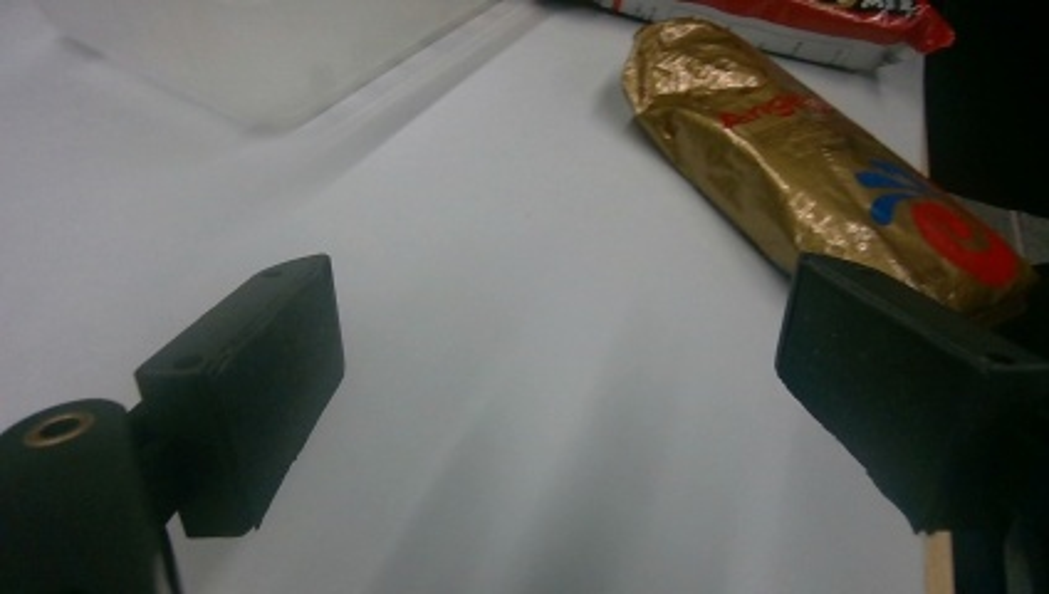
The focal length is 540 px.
[request] wondering how long the gold packet is
Answer in millimetres. A rough figure will do. Tell me briefly.
[reply] About 169 millimetres.
